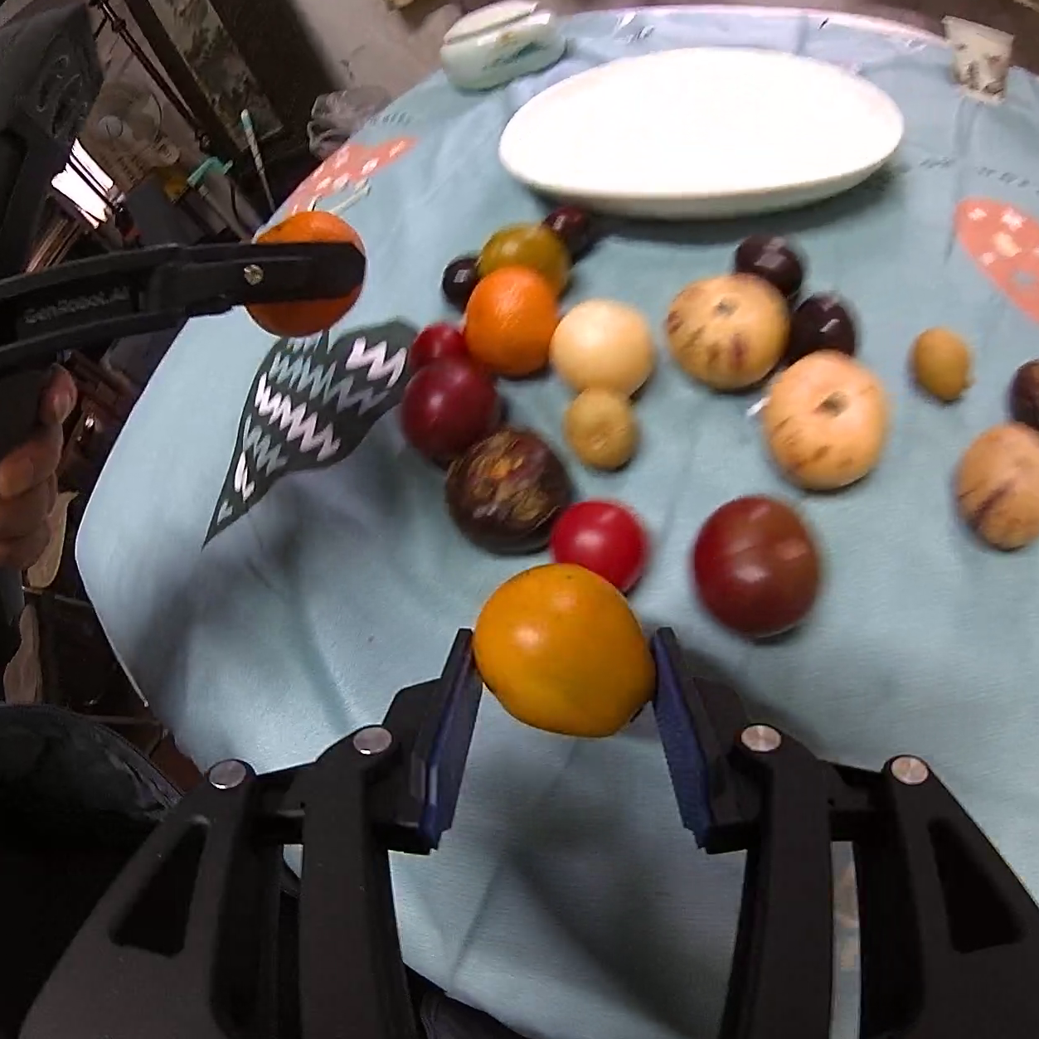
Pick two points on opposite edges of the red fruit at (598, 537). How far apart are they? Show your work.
Real span ≈ 2.9 cm
Endpoints: (559, 519), (646, 559)
Span in pixels = √((646 − 559)² + (559 − 519)²) = 96 px
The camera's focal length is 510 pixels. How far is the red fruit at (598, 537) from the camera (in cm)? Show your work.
Distance = focal length × real span / span in pixels = 510 × 2.9 / 96 = 15.4 cm
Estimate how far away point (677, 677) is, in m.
0.099
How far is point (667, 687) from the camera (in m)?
0.102
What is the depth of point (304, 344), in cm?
27.3
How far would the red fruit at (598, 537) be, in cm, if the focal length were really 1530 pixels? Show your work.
Distance = focal length × real span / span in pixels = 1530 × 2.9 / 96 = 46.2 cm
